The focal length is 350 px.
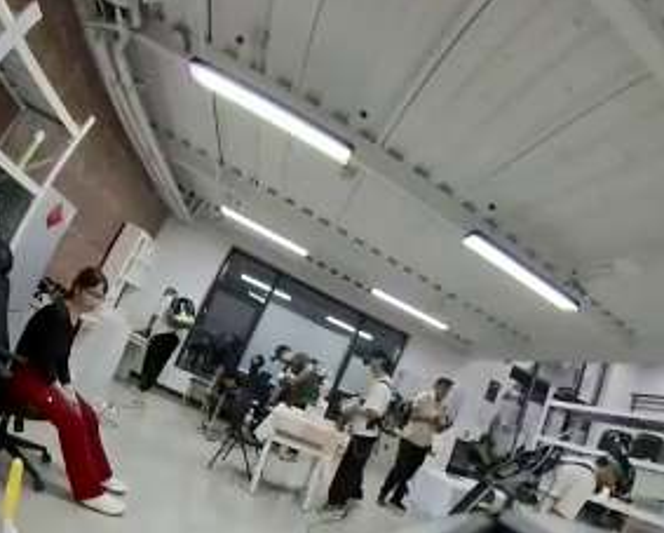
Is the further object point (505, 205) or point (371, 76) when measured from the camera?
point (505, 205)

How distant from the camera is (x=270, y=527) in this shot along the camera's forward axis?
2309mm

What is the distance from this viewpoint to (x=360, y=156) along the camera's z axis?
8.759ft

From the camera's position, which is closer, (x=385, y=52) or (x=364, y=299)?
(x=385, y=52)

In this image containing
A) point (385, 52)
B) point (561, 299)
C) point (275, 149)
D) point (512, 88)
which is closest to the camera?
point (512, 88)

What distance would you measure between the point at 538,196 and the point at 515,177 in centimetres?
22.3

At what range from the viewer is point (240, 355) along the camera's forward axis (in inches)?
210.67

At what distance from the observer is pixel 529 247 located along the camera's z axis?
108.76 inches

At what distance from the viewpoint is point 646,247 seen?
1872mm

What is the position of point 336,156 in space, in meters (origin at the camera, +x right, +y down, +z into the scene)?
(0.009, -0.720, 2.422)

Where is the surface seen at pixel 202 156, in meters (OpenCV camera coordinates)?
(-1.538, -1.285, 4.435)

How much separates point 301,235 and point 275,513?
317.1cm

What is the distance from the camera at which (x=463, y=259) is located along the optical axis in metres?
3.611

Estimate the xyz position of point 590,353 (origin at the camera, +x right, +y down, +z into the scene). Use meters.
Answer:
(3.048, 0.981, 3.363)

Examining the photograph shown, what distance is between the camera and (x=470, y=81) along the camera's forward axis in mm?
1805

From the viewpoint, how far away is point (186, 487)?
2.521m

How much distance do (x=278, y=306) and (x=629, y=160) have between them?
15.123 feet

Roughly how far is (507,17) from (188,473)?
374.9 cm

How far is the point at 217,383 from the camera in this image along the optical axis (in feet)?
16.406

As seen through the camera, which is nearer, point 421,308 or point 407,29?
point 407,29

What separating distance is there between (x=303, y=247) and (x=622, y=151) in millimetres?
3818

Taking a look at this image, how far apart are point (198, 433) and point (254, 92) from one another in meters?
3.578

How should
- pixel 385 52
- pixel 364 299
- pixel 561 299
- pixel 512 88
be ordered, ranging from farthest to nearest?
1. pixel 364 299
2. pixel 561 299
3. pixel 385 52
4. pixel 512 88
